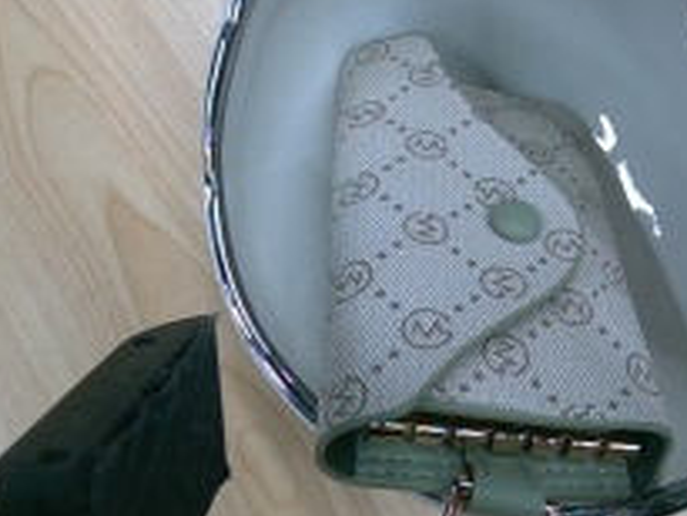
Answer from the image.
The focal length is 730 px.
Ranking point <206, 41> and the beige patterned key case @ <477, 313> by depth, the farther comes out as point <206, 41>.
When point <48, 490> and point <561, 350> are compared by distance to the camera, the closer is point <48, 490>.
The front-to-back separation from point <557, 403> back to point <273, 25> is 29 mm.
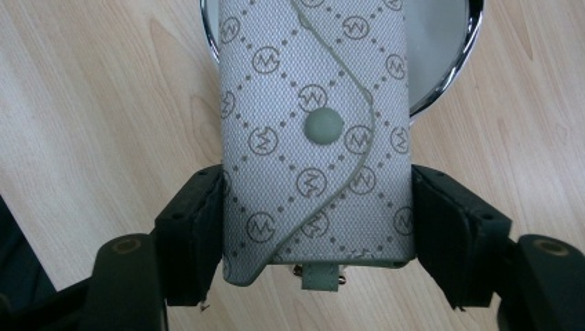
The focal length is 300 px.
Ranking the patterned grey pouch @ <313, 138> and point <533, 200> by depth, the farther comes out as point <533, 200>.
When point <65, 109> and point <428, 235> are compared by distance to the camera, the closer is point <428, 235>.
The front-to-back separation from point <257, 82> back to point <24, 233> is 100 mm.
